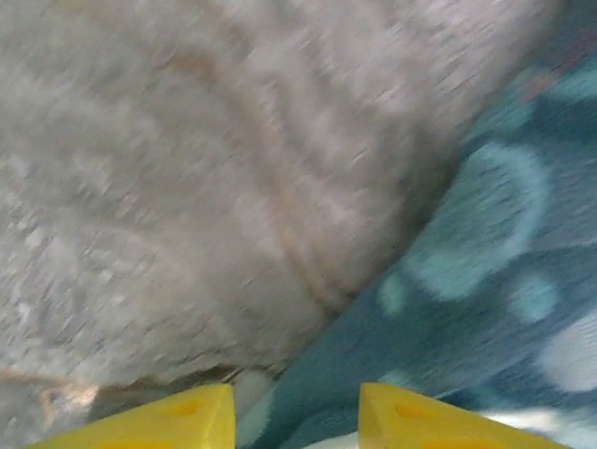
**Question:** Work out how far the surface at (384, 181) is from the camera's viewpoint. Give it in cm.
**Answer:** roughly 13.6 cm

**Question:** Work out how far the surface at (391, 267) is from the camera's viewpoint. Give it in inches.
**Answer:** roughly 5.3 in

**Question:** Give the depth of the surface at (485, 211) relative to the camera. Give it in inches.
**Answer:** roughly 4.4 in

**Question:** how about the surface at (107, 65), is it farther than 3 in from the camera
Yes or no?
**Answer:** yes

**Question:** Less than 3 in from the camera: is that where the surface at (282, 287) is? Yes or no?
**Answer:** no

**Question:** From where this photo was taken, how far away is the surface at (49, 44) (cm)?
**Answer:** roughly 10.9 cm

